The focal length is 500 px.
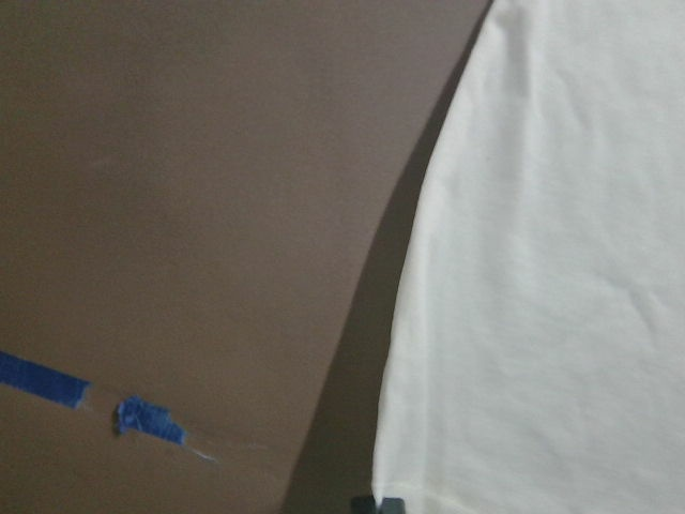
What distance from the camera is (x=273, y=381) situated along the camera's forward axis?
0.581 ft

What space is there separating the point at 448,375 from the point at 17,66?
0.188m

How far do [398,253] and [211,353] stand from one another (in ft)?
0.250

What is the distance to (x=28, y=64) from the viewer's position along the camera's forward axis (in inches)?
6.79

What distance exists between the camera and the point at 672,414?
0.193 m

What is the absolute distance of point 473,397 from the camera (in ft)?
0.605

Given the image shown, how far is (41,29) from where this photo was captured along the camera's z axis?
17.4 cm

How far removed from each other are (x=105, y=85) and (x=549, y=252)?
0.174 meters

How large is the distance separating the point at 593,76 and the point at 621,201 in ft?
0.166

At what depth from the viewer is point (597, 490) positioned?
188 mm

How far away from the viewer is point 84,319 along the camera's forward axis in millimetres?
171

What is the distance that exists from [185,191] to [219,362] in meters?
0.062

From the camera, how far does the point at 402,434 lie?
0.590ft

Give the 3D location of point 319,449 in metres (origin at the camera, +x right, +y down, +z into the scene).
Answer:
(-0.008, 0.067, 0.177)

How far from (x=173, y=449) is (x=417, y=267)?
0.107 metres

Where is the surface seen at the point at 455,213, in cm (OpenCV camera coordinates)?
(4.2, -1.7, 18.7)

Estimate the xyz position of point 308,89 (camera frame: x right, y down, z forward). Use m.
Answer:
(-0.013, -0.063, 0.183)

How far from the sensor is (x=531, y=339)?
0.188 metres
